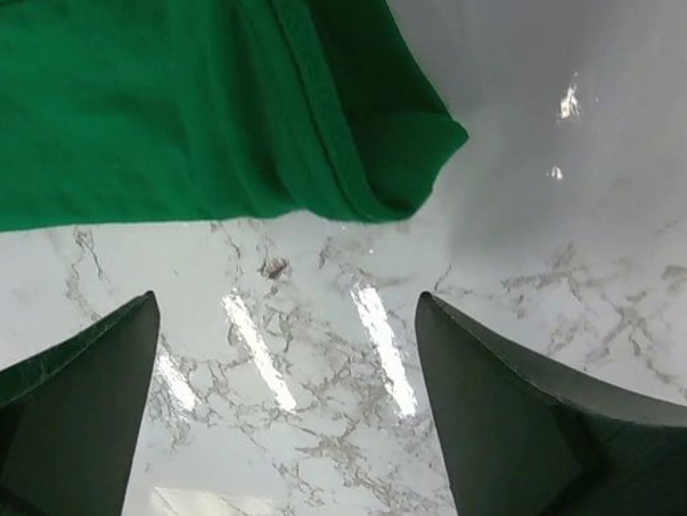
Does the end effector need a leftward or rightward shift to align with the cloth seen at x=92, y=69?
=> Left!
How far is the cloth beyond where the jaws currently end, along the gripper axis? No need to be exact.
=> Approximately 48 millimeters.
